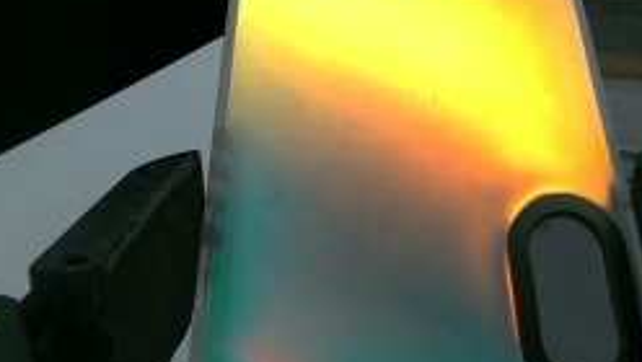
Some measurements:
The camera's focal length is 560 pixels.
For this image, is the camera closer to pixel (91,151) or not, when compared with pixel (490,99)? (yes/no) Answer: No
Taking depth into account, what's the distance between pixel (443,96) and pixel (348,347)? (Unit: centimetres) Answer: 4.7 cm
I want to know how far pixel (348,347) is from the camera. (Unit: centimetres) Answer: 8.8 cm
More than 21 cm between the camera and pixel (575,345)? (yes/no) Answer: No
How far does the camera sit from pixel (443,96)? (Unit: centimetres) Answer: 10.2 cm
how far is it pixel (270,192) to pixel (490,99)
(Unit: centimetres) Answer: 4.3 cm
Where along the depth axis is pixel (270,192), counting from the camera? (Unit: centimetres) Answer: 9.6 cm
